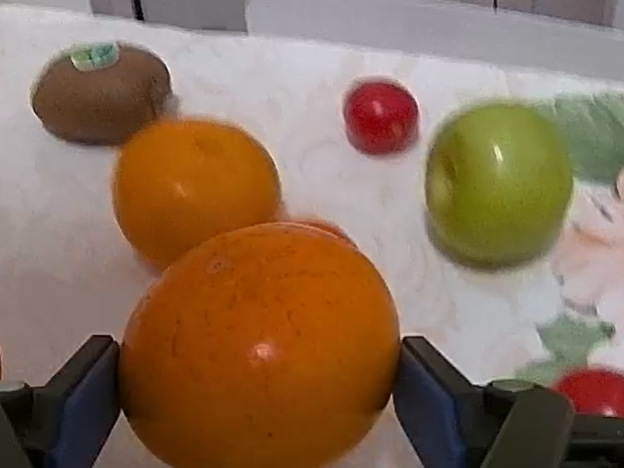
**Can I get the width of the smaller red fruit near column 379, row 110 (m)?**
0.028 m

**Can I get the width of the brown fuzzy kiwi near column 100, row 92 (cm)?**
4.2 cm

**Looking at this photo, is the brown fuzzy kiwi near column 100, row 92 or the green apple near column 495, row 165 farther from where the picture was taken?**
The brown fuzzy kiwi

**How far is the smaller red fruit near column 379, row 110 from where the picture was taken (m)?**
0.278 m

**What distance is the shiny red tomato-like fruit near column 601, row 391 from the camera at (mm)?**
166 mm

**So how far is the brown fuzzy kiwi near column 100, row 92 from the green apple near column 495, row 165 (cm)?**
15.7 cm

